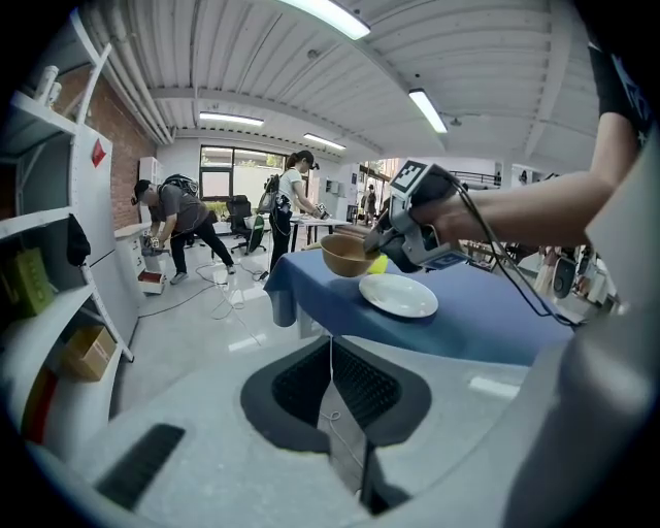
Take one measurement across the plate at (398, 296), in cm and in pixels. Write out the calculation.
Real span ≈ 15.0 cm
Edges: (359, 282), (438, 308)
Apparent span = √((438 − 359)² + (308 − 282)²) = 83 px
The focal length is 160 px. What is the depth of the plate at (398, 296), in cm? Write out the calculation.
Distance from the camera = focal length × real span ÷ apparent span = 160 × 15.0 ÷ 83 = 28.9 cm
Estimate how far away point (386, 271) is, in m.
0.40
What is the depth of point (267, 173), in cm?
425.0
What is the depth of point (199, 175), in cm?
314.2
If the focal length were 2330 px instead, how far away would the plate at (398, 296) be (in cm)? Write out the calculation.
Distance from the camera = focal length × real span ÷ apparent span = 2330 × 15.0 ÷ 83 = 421.1 cm
